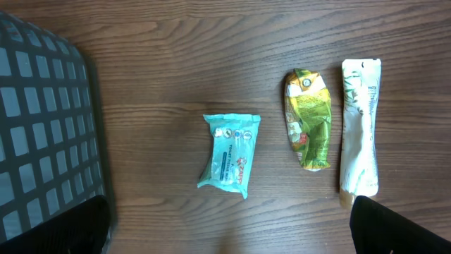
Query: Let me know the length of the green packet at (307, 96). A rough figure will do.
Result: 5 in
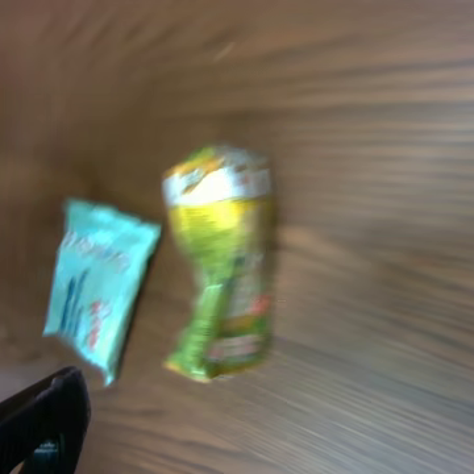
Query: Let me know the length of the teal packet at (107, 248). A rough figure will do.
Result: 4 in
